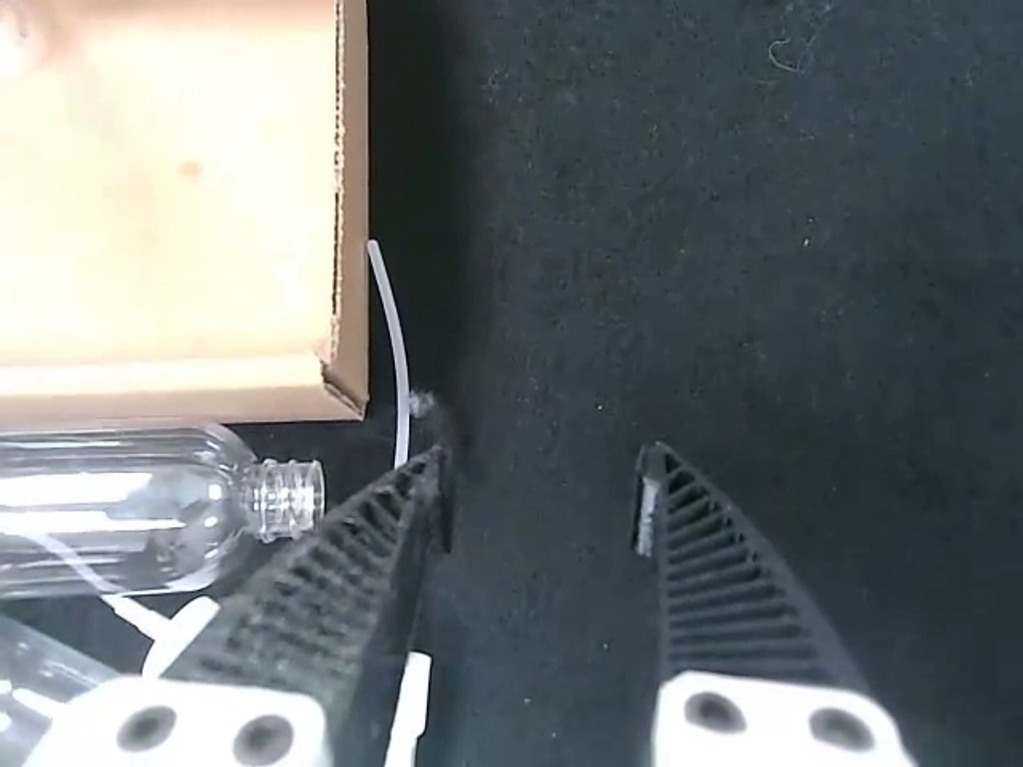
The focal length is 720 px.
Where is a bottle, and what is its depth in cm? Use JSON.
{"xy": [107, 510], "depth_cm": 15.9}
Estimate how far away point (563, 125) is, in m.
0.209
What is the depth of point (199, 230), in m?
0.201
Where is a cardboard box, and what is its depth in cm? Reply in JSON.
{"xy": [183, 136], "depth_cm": 20.7}
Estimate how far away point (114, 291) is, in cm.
19.8
